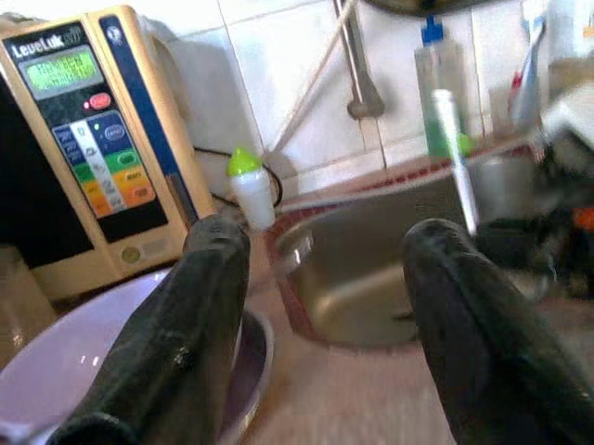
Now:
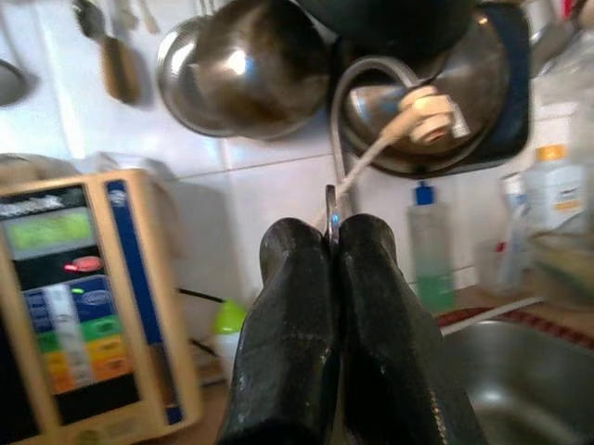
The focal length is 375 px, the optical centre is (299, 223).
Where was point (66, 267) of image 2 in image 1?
[83, 104]
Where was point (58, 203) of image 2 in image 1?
[63, 42]
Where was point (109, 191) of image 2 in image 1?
[105, 28]
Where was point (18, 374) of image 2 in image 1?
[65, 199]
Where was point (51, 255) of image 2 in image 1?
[67, 94]
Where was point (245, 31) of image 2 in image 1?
out of view
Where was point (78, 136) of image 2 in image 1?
out of view
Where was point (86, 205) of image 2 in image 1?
[87, 43]
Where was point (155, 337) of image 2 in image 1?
[171, 167]
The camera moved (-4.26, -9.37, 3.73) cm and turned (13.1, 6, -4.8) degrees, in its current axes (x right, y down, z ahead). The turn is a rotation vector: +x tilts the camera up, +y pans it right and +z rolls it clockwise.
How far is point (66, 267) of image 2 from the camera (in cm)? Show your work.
Match in image 1: (83, 104)
Lens distortion: small
Without the rotation = (83, 104) rotated by (-13.1, -6, 4.8) degrees = (48, 169)
Parallax in y = 169 − 267 = -98 px
Pixels from centre = 169 − 223 = -54 px
Depth = (focal length × move down − pixels from centre × move ahead) ÷ parallax = (375 × (-9.37) − (-54) × 3.73) ÷ (-98) = (-3513.75 − (-201.42)) ÷ (-98) = -3312.33 ÷ (-98) = 33.8 cm
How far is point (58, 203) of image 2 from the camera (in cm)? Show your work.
Match in image 1: (63, 42)
Lens distortion: small
Without the rotation = (63, 42) rotated by (-13.1, -6, 4.8) degrees = (41, 110)
Parallax in y = 110 − 203 = -93 px
Pixels from centre = 110 − 223 = -113 px
Depth = (focal length × move down − pixels from centre × move ahead) ÷ parallax = (375 × (-9.37) − (-113) × 3.73) ÷ (-93) = (-3513.75 − (-421.49)) ÷ (-93) = -3092.26 ÷ (-93) = 33.3 cm
